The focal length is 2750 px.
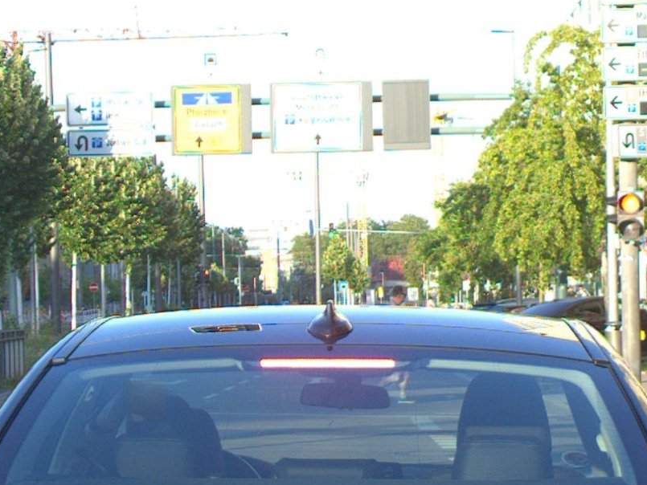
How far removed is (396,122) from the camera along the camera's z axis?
75134 mm

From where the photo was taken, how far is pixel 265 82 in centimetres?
7740

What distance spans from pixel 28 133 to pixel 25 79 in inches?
48.9

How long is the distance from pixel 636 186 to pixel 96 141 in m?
31.8

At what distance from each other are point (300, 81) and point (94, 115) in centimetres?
568

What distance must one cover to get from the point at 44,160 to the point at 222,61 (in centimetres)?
1616

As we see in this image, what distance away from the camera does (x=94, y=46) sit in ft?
246

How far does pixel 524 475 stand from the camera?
17.2ft

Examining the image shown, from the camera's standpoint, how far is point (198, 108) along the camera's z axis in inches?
3046

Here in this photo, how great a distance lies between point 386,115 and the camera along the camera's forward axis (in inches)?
2957

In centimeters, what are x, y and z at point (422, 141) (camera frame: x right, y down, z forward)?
(268, -273, 7509)

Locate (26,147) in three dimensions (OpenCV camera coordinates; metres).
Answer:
(-6.68, -2.12, 61.84)

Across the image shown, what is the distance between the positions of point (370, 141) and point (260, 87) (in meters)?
3.36

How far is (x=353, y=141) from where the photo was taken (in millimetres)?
75123

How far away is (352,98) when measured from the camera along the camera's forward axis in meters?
75.1

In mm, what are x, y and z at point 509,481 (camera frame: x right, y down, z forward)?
(312, 397, 4599)

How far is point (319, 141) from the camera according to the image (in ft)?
247
